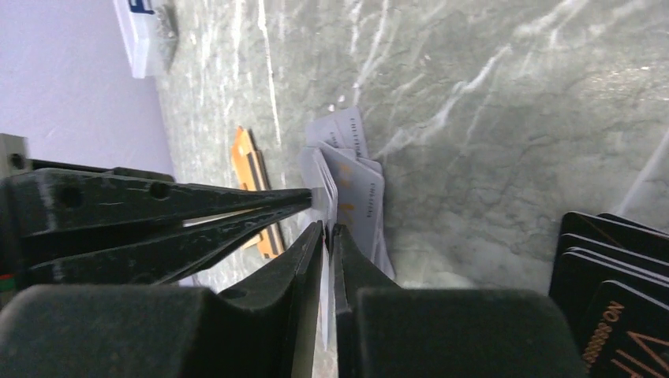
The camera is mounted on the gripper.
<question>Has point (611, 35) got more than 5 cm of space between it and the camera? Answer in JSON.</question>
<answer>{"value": true}</answer>
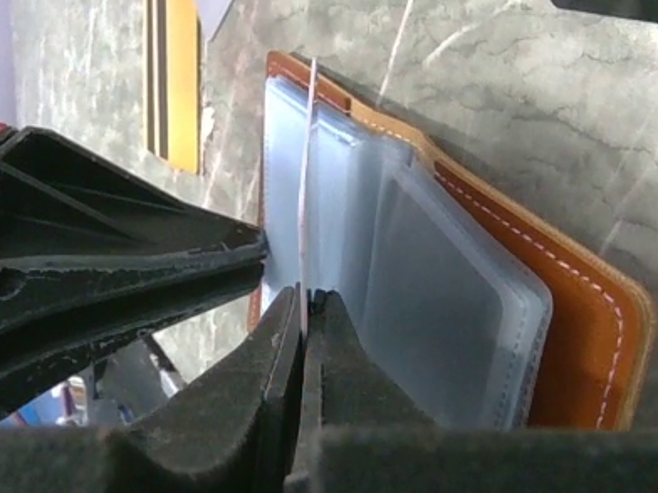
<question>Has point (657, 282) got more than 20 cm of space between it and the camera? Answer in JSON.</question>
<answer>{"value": false}</answer>
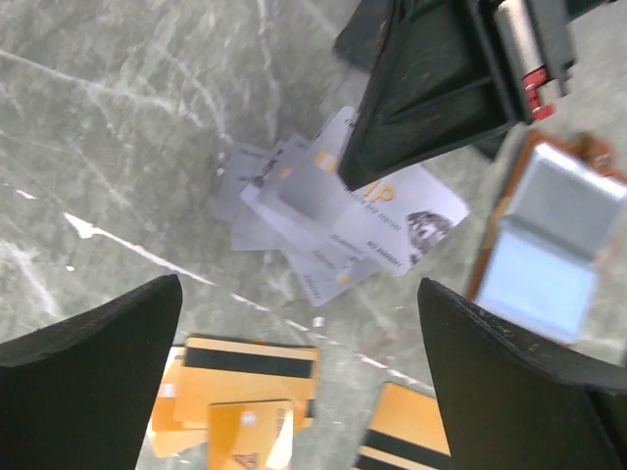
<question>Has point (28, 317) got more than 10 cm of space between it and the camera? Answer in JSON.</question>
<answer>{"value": true}</answer>
